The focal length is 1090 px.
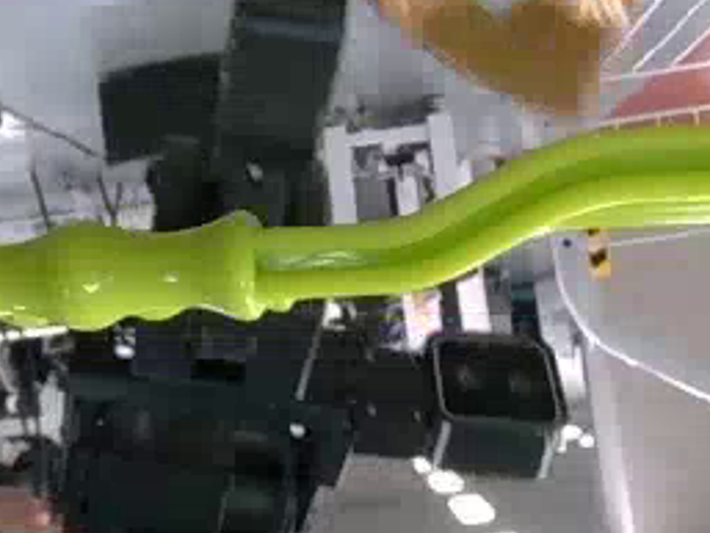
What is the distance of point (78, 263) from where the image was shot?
0.148 meters

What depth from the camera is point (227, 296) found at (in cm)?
15.1

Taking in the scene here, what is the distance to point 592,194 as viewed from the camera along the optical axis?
15.1cm

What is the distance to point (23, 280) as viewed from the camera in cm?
14.5

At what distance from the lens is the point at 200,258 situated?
0.494 feet

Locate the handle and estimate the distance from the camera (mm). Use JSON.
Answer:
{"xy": [98, 280], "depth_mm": 148}

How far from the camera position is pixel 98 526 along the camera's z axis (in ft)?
1.210
